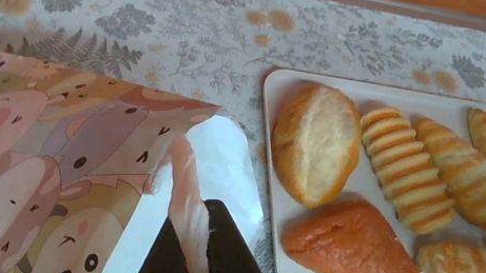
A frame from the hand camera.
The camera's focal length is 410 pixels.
> For someone behind the camera facing the same way, is the striped loaf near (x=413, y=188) on their right-hand side?
Yes
> To blur out the striped loaf for privacy, which half of the image should I blur, right or left?
Right
